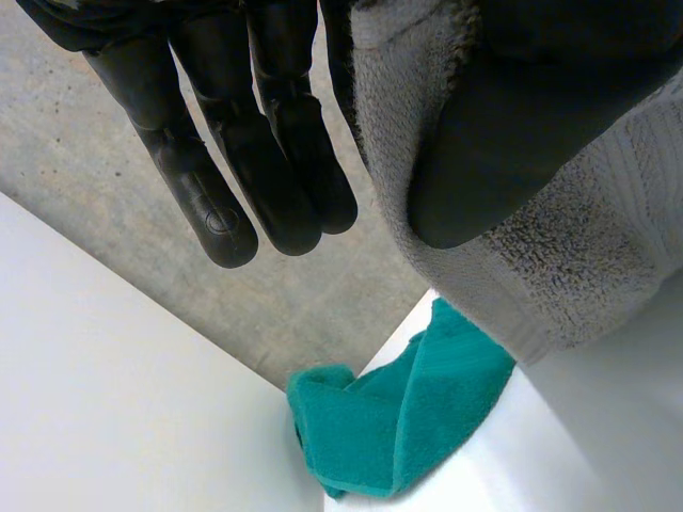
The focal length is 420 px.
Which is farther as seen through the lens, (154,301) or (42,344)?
(154,301)

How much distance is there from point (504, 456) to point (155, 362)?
40.7 cm

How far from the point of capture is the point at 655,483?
19.5cm

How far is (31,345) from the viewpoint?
41.5 centimetres

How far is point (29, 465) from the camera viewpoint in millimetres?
316

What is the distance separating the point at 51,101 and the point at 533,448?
2.321 feet

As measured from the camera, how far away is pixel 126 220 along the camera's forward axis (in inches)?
24.13

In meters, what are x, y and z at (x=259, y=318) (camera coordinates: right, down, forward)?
(-0.127, 0.090, 0.644)

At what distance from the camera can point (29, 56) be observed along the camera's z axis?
57.3cm

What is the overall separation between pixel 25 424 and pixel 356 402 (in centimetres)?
28.3

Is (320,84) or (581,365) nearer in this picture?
(581,365)

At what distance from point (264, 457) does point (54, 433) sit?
22.3cm

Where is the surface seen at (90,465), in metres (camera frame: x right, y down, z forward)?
(-0.209, 0.171, 0.344)

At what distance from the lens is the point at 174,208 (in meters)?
0.613

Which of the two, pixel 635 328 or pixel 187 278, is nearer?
pixel 635 328

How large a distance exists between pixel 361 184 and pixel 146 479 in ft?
1.455

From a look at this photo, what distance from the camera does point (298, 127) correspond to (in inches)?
5.44

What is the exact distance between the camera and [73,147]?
0.594 m

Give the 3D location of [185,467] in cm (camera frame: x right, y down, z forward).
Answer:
(-15.2, 20.2, 40.2)

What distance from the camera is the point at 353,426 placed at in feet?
1.313

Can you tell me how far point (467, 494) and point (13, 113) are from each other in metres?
0.725

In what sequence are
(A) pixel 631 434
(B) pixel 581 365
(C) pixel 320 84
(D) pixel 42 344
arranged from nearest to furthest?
1. (A) pixel 631 434
2. (B) pixel 581 365
3. (D) pixel 42 344
4. (C) pixel 320 84

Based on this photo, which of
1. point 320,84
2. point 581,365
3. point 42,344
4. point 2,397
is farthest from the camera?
point 320,84
